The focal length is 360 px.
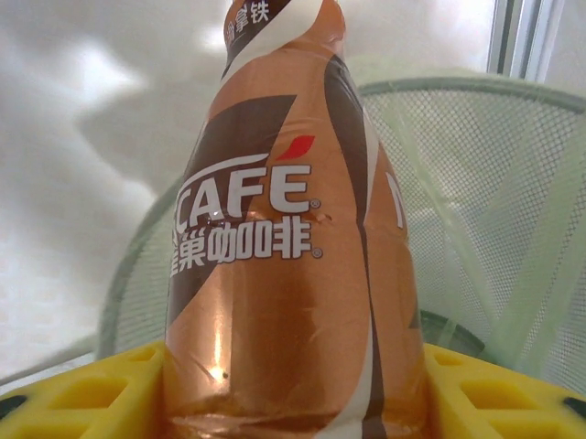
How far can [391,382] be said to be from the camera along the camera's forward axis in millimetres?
65

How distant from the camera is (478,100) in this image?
21.6 centimetres

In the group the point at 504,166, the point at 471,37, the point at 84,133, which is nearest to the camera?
the point at 504,166

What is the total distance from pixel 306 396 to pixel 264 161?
0.04m

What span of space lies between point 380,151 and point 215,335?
0.179ft

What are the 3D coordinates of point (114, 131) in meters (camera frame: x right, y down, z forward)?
(-0.156, -0.080, 0.314)

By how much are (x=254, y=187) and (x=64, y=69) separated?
0.28 metres

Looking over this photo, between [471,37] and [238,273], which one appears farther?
[471,37]

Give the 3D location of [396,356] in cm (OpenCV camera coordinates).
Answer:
(2.0, 2.5, 6.8)

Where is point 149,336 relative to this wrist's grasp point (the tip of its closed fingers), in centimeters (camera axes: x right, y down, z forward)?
(-7.1, 2.0, 8.3)

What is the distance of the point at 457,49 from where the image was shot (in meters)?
0.35

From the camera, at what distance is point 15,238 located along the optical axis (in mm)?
362

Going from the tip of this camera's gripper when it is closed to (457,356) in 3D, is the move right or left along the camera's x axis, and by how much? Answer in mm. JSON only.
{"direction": "right", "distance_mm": 37}

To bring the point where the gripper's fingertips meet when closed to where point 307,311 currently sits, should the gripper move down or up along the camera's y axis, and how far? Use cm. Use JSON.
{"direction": "up", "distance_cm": 2.0}

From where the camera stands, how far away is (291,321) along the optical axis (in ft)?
0.21

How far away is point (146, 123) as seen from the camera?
31.7cm

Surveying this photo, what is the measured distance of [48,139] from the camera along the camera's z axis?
11.96 inches

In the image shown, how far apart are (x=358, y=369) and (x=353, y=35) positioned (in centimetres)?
31.7

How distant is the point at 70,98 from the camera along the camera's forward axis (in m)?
0.29

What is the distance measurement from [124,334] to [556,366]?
29.4cm

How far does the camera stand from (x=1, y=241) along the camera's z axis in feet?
1.18

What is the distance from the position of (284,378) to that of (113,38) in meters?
0.29

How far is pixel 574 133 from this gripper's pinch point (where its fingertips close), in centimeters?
18.9

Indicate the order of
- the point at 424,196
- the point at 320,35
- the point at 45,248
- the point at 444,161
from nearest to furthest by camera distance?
the point at 320,35
the point at 444,161
the point at 424,196
the point at 45,248

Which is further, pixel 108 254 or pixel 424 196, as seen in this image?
pixel 108 254

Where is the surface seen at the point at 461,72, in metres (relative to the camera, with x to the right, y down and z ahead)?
(0.103, -0.092, 0.220)

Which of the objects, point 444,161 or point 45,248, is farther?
point 45,248
